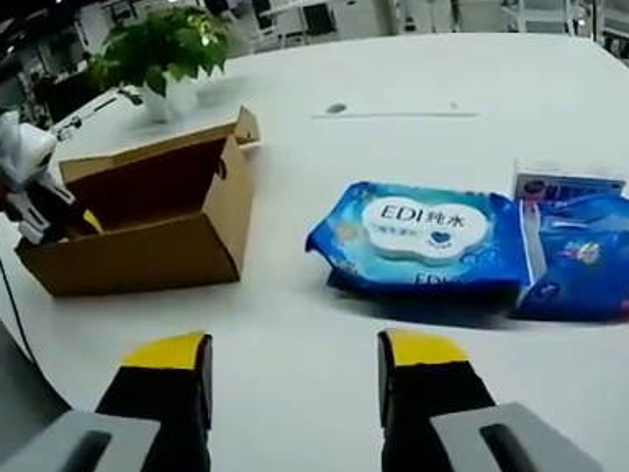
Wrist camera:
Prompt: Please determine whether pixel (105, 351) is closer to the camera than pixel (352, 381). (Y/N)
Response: N.

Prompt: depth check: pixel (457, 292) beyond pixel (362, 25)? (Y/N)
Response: N.

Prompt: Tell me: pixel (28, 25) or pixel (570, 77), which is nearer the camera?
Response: Pixel (570, 77).

